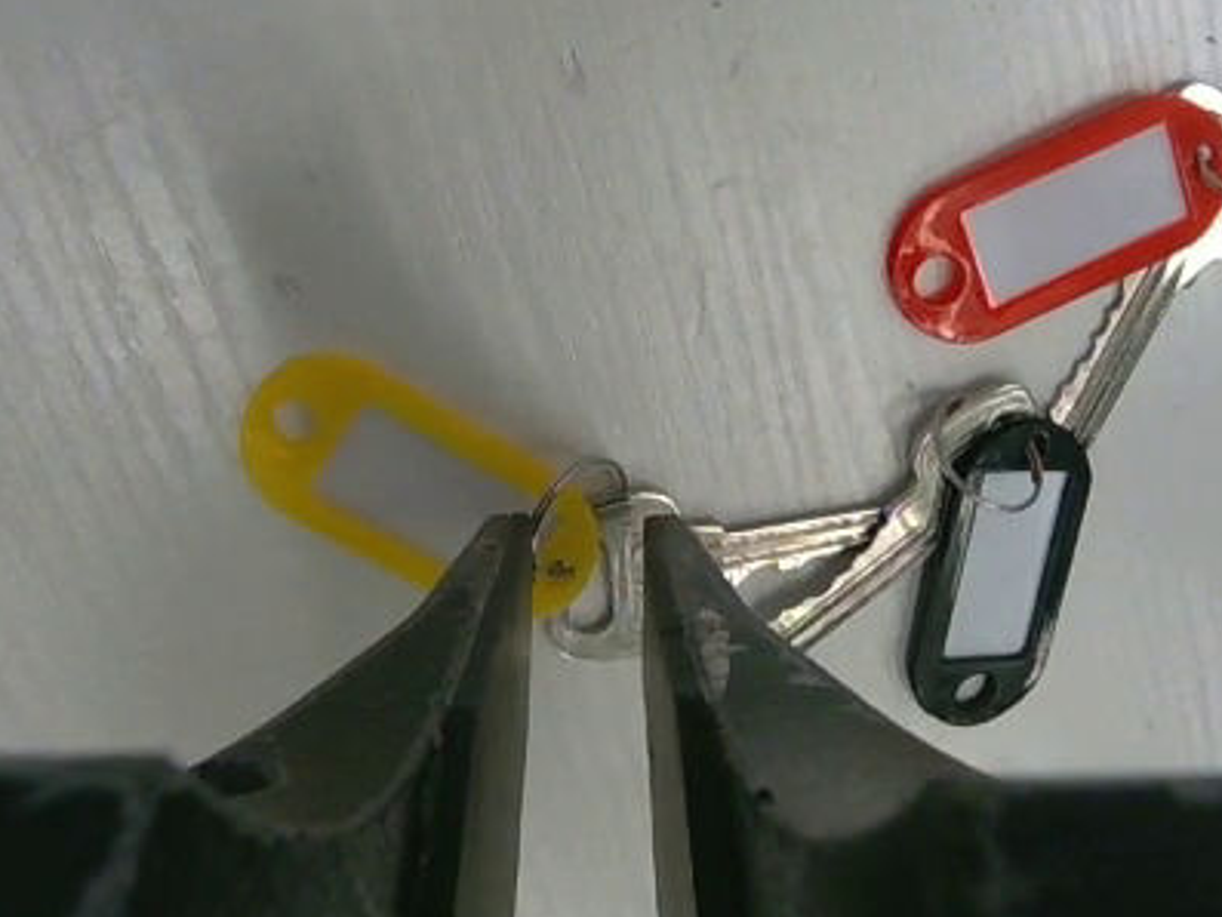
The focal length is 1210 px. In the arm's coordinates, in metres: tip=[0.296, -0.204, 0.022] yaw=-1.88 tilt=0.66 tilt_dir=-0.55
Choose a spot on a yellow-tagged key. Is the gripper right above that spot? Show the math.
Yellow-tagged key: pixel (373, 463)
Where the gripper would land: (571, 515)
Gap right in the image ≈ -0.025 m
Gap up in the image ≈ 0.008 m
Image right, in the arm's axes = (cos(yaw), sin(yaw)) = (cos(-1.88), sin(-1.88)) = (-0.304, -0.953)
Image up, in the arm's axes = (-sin(yaw), cos(yaw)) = (0.953, -0.304)
Move = gap right * image right + gap up * image up = -0.025 * (-0.304, -0.953) + 0.008 * (0.953, -0.304) = (0.015, 0.021) m
Target = tip + move = (0.296, -0.204) + (0.015, 0.021) = (0.311, -0.183) m
Distance to move = sqrt(0.015^2 + 0.021^2) = 0.026 m
Lined up (within 0.02 m)? 0.026 >= 0.02, so no
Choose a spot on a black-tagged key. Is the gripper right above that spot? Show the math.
Black-tagged key: pixel (995, 576)
Where the gripper would land: (571, 515)
Gap right in the image ≈ 0.062 m
Gap up in the image ≈ -0.015 m
Image right, in the arm's axes = (cos(yaw), sin(yaw)) = (cos(-1.88), sin(-1.88)) = (-0.304, -0.953)
Image up, in the arm's axes = (-sin(yaw), cos(yaw)) = (0.953, -0.304)
Move = gap right * image right + gap up * image up = 0.062 * (-0.304, -0.953) + (-0.015) * (0.953, -0.304) = (-0.033, -0.055) m
Target = tip + move = (0.296, -0.204) + (-0.033, -0.055) = (0.263, -0.259) m
Distance to move = sqrt((-0.033)^2 + (-0.055)^2) = 0.064 m
Lined up (within 0.02 m)? 0.064 >= 0.02, so no
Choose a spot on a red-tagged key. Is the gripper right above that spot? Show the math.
Red-tagged key: pixel (1091, 201)
Where the gripper would land: (571, 515)
Gap right in the image ≈ 0.070 m
Gap up in the image ≈ 0.039 m
Image right, in the arm's axes = (cos(yaw), sin(yaw)) = (cos(-1.88), sin(-1.88)) = (-0.304, -0.953)
Image up, in the arm's axes = (-sin(yaw), cos(yaw)) = (0.953, -0.304)
Move = gap right * image right + gap up * image up = 0.070 * (-0.304, -0.953) + 0.039 * (0.953, -0.304) = (0.016, -0.079) m
Target = tip + move = (0.296, -0.204) + (0.016, -0.079) = (0.312, -0.283) m
Distance to move = sqrt(0.016^2 + (-0.079)^2) = 0.081 m
Lined up (within 0.02 m)? 0.081 >= 0.02, so no
